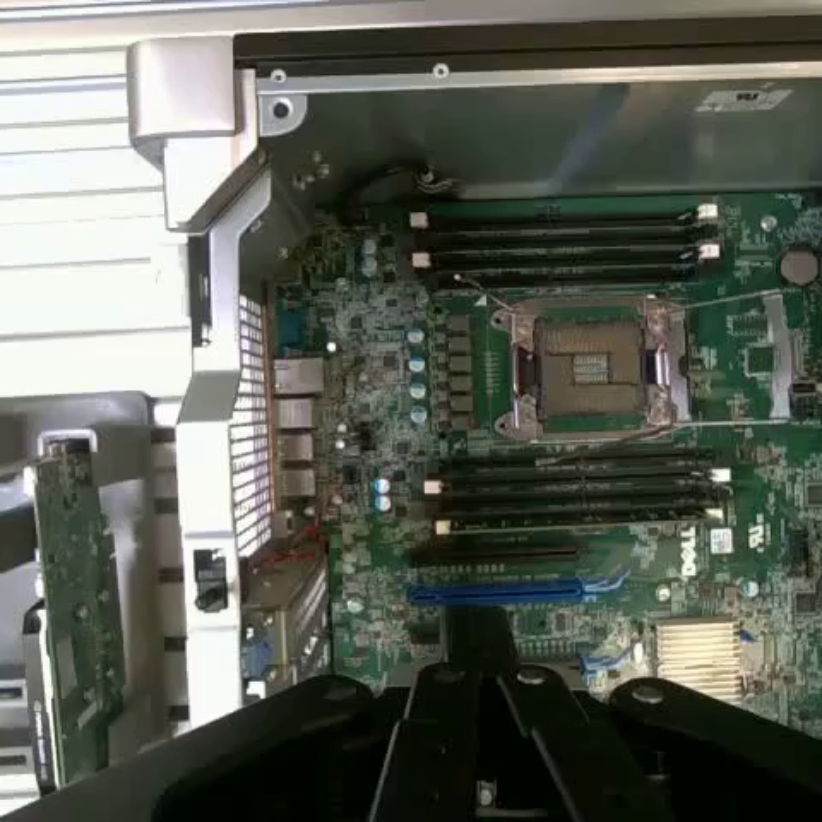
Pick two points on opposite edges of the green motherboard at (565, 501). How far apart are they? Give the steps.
Physical size ~ 24.6 cm
Endpoints: (560, 201), (569, 665)
Size in pixels = sqrt((569 - 560)**2 + (665 - 201)**2) = 464 px
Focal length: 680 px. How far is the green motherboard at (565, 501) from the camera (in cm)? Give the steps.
Distance = focal length * physical size / size in pixels = 680 * 24.6 / 464 = 36.1 cm
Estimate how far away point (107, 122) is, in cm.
37.3
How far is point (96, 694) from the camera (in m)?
0.329
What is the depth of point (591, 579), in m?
0.356
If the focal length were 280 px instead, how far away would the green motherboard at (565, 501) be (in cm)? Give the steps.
Distance = focal length * physical size / size in pixels = 280 * 24.6 / 464 = 14.8 cm
